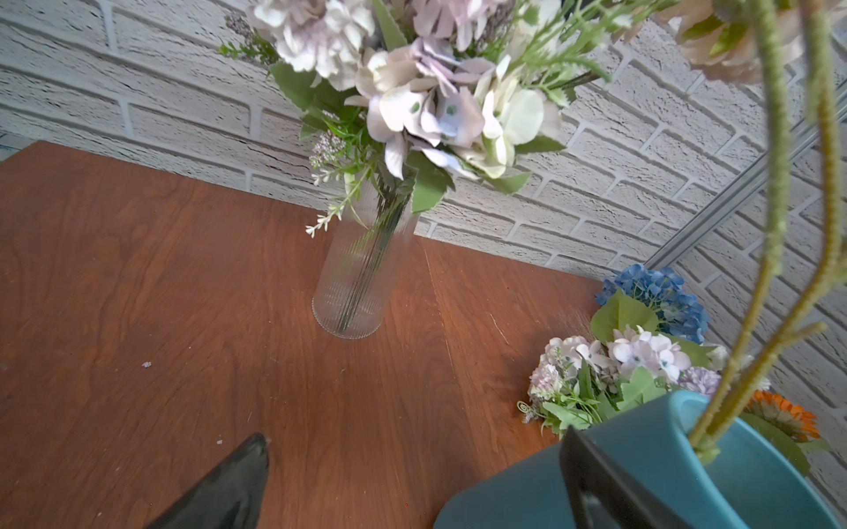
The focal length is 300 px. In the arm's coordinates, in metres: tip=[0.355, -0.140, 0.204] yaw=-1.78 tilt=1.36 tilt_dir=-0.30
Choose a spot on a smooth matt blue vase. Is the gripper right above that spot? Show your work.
Smooth matt blue vase: at (748, 491)
Spot straight below the gripper: below the image
Gap right in the image ≈ 0.162 m
Gap up in the image ≈ 0.002 m
Image right, in the arm's axes = (cos(yaw), sin(yaw)) = (cos(-1.78), sin(-1.78)) = (-0.208, -0.978)
Image up, in the arm's axes = (-sin(yaw), cos(yaw)) = (0.978, -0.208)
Move = gap right * image right + gap up * image up = 0.162 * (-0.208, -0.978) + 0.002 * (0.978, -0.208) = (-0.032, -0.159) m
New position = tip + move = (0.355, -0.140) + (-0.032, -0.159) = (0.323, -0.299) m
Length of the move = sqrt((-0.032)^2 + (-0.159)^2) = 0.162 m
Lined up (within 0.02 m)? 0.162 >= 0.02, so no
